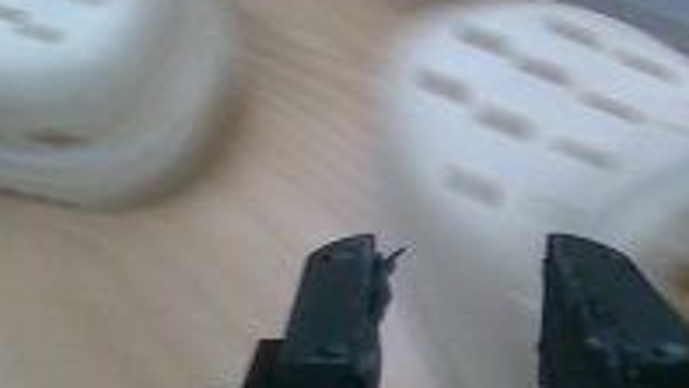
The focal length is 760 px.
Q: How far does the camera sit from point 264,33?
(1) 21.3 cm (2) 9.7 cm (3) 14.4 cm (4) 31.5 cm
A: 4
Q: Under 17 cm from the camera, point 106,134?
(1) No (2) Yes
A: 1
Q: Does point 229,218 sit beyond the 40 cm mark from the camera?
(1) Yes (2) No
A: 2
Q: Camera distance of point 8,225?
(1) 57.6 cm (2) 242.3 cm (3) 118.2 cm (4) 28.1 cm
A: 4
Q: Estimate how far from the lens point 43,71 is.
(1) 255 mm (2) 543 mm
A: 1
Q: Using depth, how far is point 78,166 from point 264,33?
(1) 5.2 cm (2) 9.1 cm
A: 2
